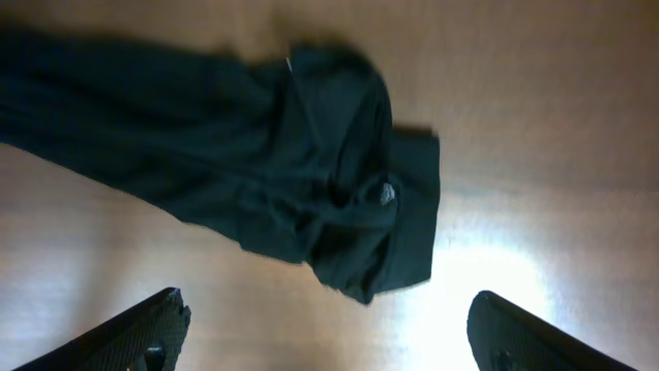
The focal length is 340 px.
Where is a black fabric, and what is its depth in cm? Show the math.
Pixel: (259, 149)
Opposite edges: (37, 34), (436, 212)
Size in the image = √((436 − 37)² + (212 − 34)²) = 437 px
True size ≈ 46.3 cm
Distance from the camera = focal length × true size / size in the image = 340 × 46.3 / 437 = 36.0 cm
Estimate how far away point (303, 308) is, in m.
0.399
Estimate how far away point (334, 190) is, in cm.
35.1
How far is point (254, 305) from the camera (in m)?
0.401
